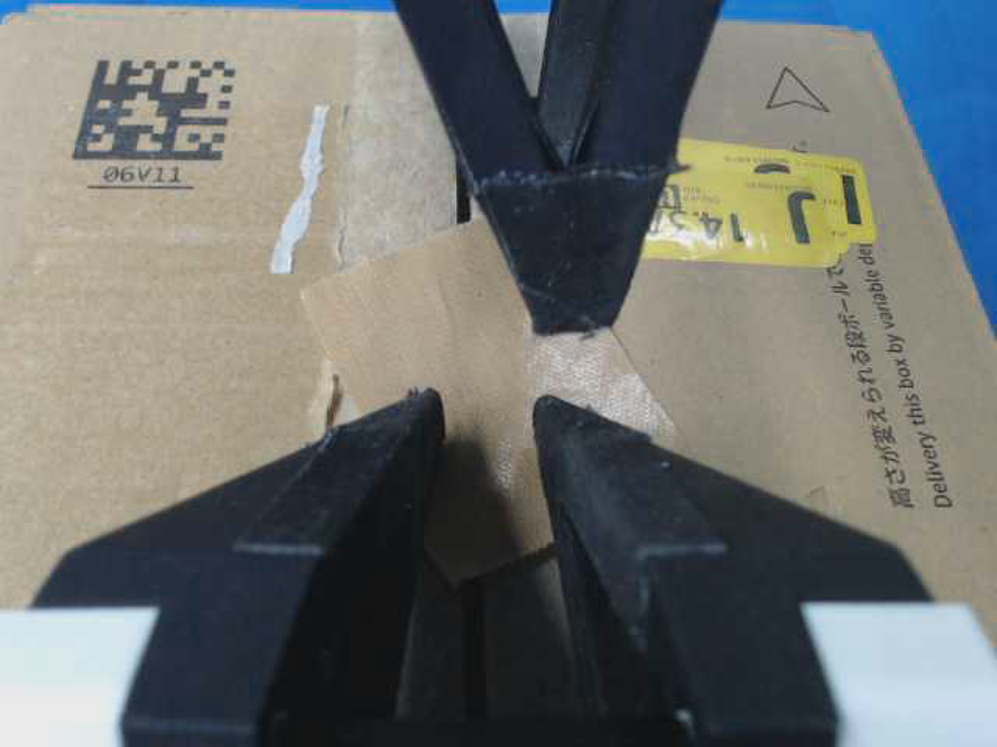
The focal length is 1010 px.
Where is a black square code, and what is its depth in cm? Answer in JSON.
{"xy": [151, 109], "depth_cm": 21.1}
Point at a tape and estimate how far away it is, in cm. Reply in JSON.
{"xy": [407, 321], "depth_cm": 18.4}
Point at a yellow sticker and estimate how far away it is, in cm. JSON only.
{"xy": [756, 212], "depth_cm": 20.6}
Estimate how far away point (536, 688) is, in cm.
15.0
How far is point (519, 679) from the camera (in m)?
0.151
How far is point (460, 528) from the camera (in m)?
0.171
